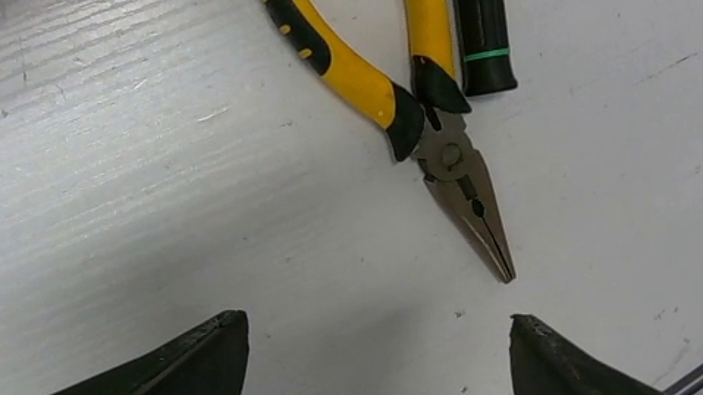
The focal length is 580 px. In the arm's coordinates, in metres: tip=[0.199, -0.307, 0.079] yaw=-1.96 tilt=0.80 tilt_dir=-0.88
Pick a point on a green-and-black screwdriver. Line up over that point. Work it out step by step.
Green-and-black screwdriver: pixel (479, 6)
Spot straight below the gripper: (305, 275)
Gap right in the picture ≈ 0.058 m
Gap up in the picture ≈ 0.092 m
Picture right, in the arm's axes = (cos(yaw), sin(yaw)) = (cos(-1.96), sin(-1.96)) = (-0.379, -0.925)
Picture up, in the arm's axes = (-sin(yaw), cos(yaw)) = (0.925, -0.379)
Move = gap right × picture right + gap up × picture up = 0.058 × (-0.379, -0.925) + 0.092 × (0.925, -0.379) = (0.063, -0.089) m
New position = tip + move = (0.199, -0.307) + (0.063, -0.089) = (0.262, -0.396) m
Length of the move = √(0.063² + (-0.089)²) = 0.109 m
Lined up before moving (within 0.02 m)? 0.109 ≥ 0.02, so no
